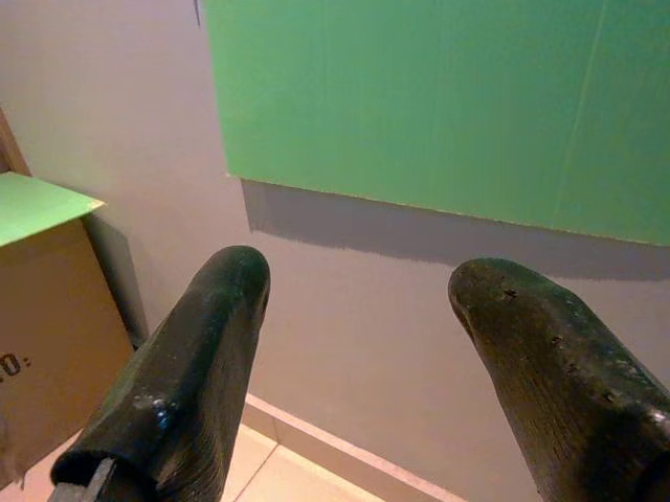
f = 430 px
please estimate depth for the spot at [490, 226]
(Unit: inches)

16.5 in

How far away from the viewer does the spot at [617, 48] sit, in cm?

30.0 cm

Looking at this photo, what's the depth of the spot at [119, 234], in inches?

33.1 in

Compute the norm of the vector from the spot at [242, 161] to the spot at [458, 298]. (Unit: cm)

48.0 cm

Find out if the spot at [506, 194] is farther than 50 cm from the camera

nope

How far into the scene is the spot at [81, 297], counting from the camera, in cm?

85.1 cm

